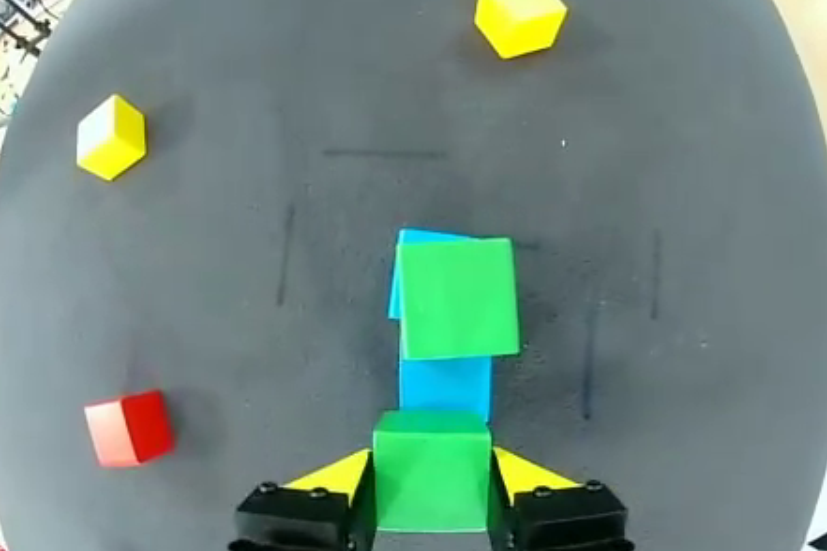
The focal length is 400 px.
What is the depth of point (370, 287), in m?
0.154
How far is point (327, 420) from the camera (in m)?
0.152
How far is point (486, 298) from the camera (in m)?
0.098
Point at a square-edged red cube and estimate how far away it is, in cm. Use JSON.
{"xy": [130, 426], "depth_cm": 12.3}
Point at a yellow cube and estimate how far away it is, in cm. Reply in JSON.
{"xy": [518, 10], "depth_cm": 13.3}
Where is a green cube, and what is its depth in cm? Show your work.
Location: (456, 285)
Opposite edges: (454, 242), (461, 356)
Apparent size = √((461 − 454)² + (356 − 242)²) = 114 px
Actual size ≈ 2.8 cm
Depth = focal length × actual size ÷ apparent size = 400 × 2.8 ÷ 114 = 9.8 cm
